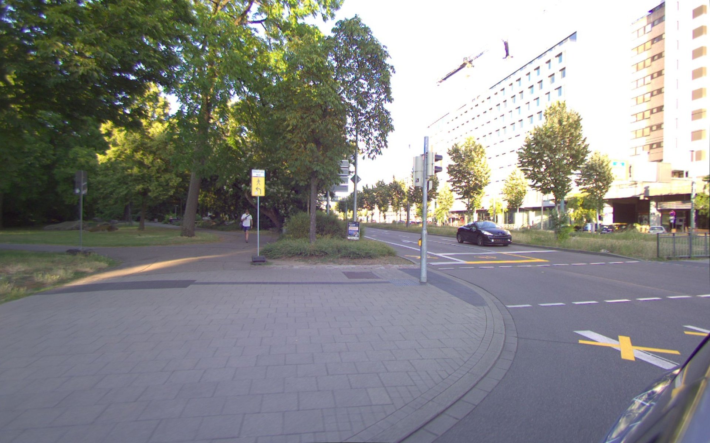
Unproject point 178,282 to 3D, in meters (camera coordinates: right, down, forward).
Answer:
(-3.74, 1.37, 7.99)

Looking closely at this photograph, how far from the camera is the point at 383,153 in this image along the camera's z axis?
582 inches

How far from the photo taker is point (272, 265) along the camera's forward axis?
1139cm

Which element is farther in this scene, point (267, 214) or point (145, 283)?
point (267, 214)

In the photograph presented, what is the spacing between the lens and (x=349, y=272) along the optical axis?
1019 centimetres

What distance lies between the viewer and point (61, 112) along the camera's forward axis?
389 inches

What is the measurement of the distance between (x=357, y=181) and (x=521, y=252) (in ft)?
26.6

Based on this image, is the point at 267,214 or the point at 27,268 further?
the point at 267,214

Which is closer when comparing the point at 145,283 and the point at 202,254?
the point at 145,283

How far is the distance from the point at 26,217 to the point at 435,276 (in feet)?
172

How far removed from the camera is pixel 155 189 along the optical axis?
31082 millimetres

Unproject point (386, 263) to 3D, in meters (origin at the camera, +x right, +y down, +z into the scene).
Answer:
(1.19, 1.46, 12.15)

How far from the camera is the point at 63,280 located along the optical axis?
8.64 metres

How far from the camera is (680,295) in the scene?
7.07 m

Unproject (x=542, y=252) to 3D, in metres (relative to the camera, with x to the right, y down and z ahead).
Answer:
(8.20, 1.44, 15.68)

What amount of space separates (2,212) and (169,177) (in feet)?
76.6

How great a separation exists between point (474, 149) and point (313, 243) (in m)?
19.6

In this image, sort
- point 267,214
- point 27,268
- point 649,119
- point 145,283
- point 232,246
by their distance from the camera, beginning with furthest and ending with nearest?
point 649,119, point 267,214, point 232,246, point 27,268, point 145,283

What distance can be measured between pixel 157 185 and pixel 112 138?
17.0 ft

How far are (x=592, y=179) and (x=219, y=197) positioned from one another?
125 feet

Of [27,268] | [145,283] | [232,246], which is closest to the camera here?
[145,283]

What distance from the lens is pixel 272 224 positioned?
38377 mm

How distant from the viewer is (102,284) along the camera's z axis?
7.87m
